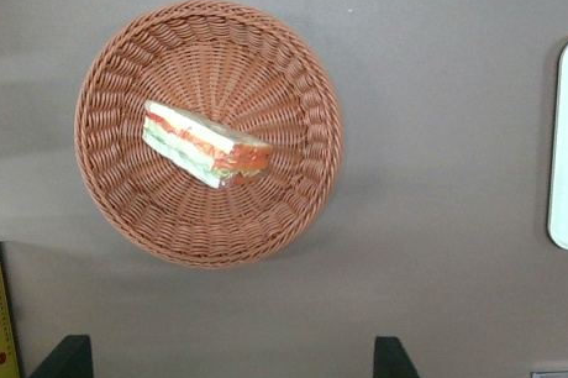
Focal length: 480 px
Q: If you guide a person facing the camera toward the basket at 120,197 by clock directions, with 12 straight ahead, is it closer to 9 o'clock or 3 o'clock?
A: 3 o'clock
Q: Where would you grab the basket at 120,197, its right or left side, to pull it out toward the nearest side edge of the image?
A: left
